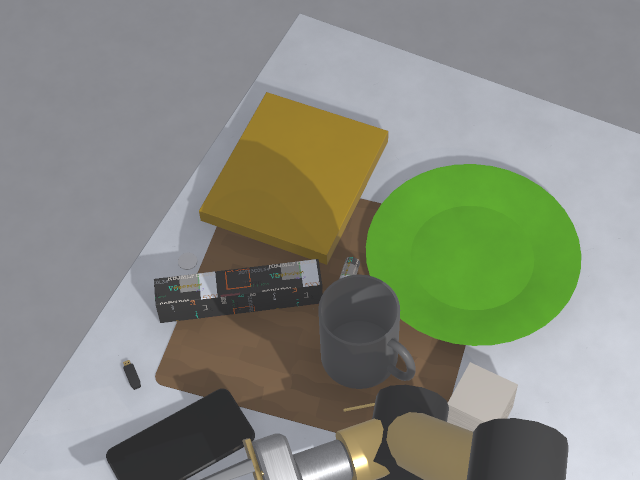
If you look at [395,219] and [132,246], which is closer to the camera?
[395,219]

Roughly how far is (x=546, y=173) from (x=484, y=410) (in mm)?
382

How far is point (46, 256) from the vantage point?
2423 mm

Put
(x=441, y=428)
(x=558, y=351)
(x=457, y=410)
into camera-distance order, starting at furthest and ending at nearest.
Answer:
(x=558, y=351)
(x=457, y=410)
(x=441, y=428)

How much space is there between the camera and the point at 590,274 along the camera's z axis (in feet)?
5.28

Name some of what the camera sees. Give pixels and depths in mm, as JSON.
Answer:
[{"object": "box", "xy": [238, 291], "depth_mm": 1555}, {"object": "mug", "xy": [361, 322], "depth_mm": 1576}]

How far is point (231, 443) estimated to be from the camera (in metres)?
1.49

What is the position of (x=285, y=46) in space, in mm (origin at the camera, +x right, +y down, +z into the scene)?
(-48, -268, 1821)

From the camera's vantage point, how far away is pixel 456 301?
158.8 cm

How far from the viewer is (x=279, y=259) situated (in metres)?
1.63

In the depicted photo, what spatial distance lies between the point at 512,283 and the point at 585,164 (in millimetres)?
211

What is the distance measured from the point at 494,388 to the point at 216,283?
0.35 metres

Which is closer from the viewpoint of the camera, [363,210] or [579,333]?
[579,333]

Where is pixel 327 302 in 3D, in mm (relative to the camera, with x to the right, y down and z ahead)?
(9, 71, 1501)

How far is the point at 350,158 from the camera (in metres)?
1.68

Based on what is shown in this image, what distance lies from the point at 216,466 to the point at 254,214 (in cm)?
32.8

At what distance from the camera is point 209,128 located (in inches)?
101.31

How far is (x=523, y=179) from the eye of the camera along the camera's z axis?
1667 mm
